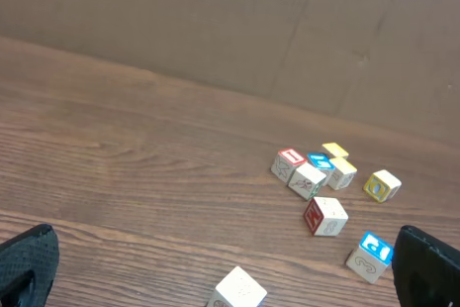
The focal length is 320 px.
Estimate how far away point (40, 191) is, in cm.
29.7
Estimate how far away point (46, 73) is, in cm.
48.8
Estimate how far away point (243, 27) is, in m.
0.569
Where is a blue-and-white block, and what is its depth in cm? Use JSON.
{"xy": [374, 247], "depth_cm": 31.2}
